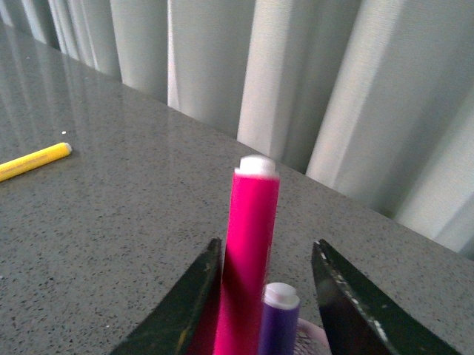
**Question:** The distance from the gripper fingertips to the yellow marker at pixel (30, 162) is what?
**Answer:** about 32.8 centimeters

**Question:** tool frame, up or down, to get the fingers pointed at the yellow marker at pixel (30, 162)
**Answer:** down

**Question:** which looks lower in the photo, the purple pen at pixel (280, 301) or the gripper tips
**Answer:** the purple pen at pixel (280, 301)

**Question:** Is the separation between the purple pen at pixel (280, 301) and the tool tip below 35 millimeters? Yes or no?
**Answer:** yes

